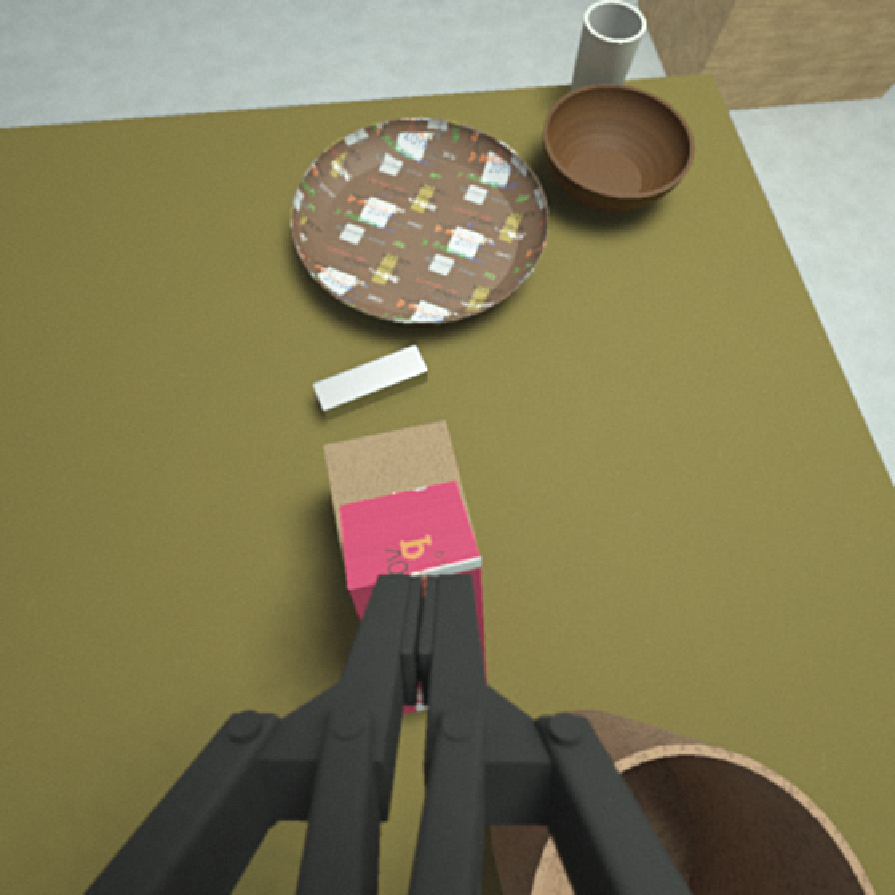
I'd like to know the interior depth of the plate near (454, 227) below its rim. ~24 mm
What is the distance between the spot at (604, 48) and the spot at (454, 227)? ~203 mm
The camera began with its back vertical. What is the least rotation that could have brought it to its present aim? ~70°
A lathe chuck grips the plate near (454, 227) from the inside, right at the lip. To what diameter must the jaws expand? ~218 mm
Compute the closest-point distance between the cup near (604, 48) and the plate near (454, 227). ~106 mm
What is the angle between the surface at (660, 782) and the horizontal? ~0°
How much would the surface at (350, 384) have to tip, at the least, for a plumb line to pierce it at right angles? ~0°
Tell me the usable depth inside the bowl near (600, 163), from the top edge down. ~42 mm
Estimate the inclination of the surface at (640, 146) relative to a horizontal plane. ~45°
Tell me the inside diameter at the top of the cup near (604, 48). ~50 mm
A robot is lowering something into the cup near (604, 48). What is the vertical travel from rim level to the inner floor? ~77 mm
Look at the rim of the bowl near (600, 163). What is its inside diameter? ~127 mm
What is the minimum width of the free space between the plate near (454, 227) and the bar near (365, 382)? ~17 mm
